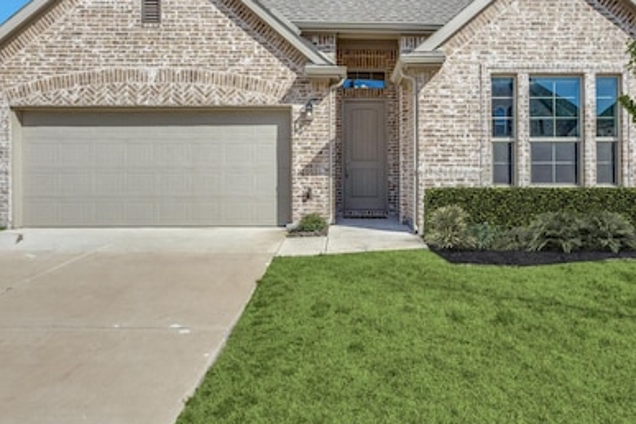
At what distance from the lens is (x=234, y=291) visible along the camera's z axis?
21.1 feet

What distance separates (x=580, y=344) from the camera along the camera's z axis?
4.42 m

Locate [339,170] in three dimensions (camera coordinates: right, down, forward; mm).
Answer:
(554, -1073, 12854)

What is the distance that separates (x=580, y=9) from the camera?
995 centimetres

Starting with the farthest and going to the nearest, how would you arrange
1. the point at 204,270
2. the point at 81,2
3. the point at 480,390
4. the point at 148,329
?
the point at 81,2 > the point at 204,270 > the point at 148,329 > the point at 480,390

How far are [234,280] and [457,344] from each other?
3.39 m

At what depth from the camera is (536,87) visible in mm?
10194

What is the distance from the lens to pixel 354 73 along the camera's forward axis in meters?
13.0

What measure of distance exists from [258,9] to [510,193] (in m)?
6.48

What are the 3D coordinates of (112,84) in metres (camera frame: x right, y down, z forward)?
(-4.52, -2.85, 11.58)

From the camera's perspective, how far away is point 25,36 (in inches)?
458

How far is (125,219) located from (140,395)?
8.88 metres

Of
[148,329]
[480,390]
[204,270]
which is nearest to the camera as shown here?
[480,390]

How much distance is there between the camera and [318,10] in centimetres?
1232

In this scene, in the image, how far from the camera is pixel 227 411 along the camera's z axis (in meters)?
3.45

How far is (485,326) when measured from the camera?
493 centimetres

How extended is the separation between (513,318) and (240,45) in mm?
8572

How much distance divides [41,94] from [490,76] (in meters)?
9.71

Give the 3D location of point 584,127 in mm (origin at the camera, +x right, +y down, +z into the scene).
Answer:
(5399, -1721, 10054)

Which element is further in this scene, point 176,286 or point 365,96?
point 365,96

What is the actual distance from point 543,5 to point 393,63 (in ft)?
12.6

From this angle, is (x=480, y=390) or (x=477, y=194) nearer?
(x=480, y=390)

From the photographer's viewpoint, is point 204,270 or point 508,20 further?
point 508,20
